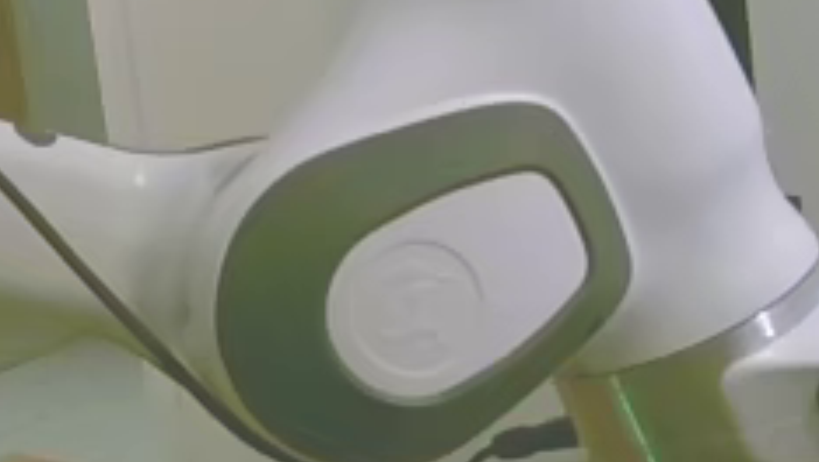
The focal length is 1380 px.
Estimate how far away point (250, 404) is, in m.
0.354
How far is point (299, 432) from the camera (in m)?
0.353
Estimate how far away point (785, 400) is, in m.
0.368
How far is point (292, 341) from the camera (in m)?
0.341
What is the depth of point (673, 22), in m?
0.365
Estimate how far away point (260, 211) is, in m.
0.346
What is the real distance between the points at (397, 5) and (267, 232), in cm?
7.5
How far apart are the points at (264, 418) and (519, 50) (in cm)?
11.6
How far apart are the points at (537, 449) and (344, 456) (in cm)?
13.5
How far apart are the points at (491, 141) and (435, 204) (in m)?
0.022
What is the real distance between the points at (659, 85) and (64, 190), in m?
0.187
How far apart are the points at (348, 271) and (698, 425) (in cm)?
11.6
